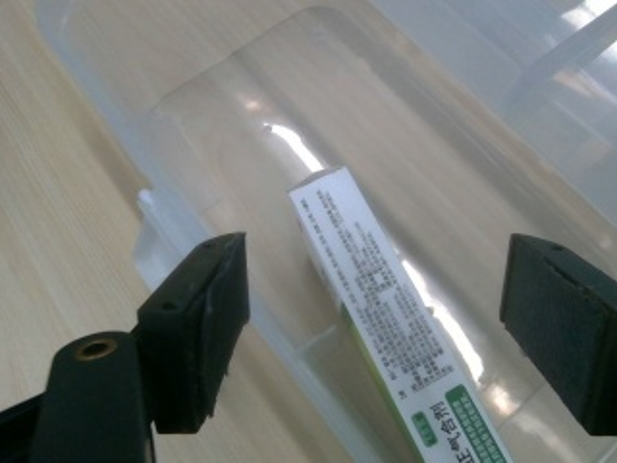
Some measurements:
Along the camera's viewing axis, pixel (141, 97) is 31 centimetres out.
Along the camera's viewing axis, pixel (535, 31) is 31 centimetres out.
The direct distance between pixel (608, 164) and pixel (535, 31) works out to 12 centimetres.
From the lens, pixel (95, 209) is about 29 centimetres away.
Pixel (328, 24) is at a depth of 32 centimetres.
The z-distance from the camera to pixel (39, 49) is 34 centimetres.
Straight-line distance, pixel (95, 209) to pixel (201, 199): 7 centimetres.
